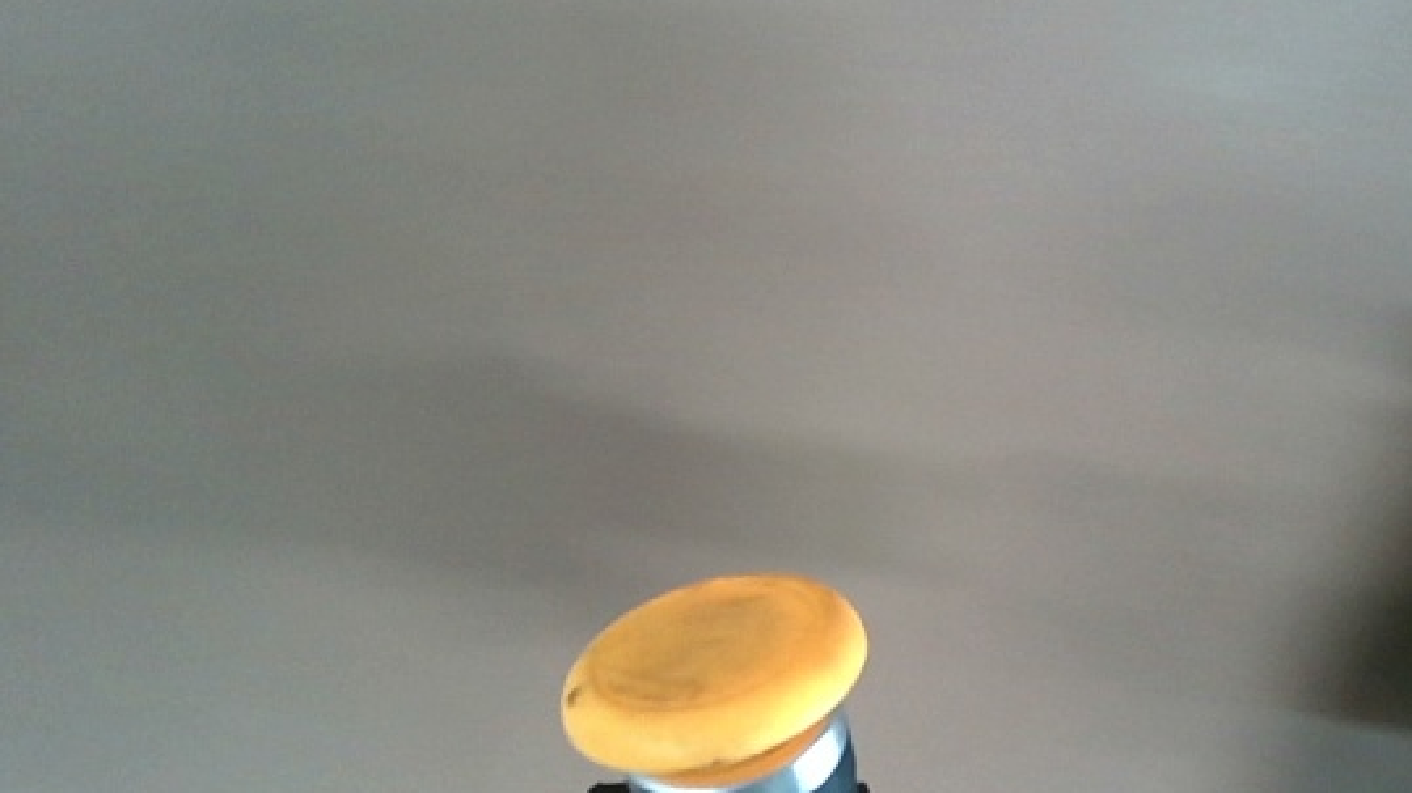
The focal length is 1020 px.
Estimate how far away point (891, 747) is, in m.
0.29
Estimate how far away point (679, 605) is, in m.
0.12
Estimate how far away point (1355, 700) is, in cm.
27.5
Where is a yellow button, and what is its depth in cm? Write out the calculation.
Location: (708, 684)
Endpoints: (567, 680), (855, 680)
Apparent span = 855 - 567 = 288 px
True span ~ 3.3 cm
Depth = focal length * true span / apparent span = 1020 * 3.3 / 288 = 11.7 cm
